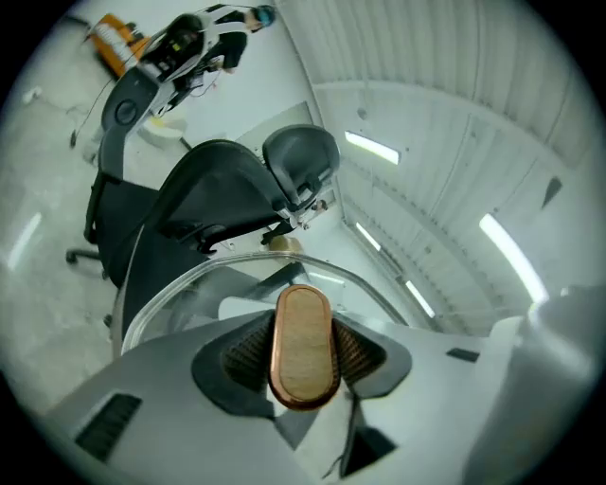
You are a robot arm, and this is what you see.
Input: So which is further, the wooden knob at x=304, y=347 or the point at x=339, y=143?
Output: The point at x=339, y=143
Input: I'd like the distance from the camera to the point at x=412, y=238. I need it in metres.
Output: 2.767 m
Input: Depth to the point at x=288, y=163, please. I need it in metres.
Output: 0.301 m
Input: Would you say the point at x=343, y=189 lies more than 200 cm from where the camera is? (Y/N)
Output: Y
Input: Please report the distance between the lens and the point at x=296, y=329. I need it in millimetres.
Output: 83 mm
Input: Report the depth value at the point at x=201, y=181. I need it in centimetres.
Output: 19.8 cm
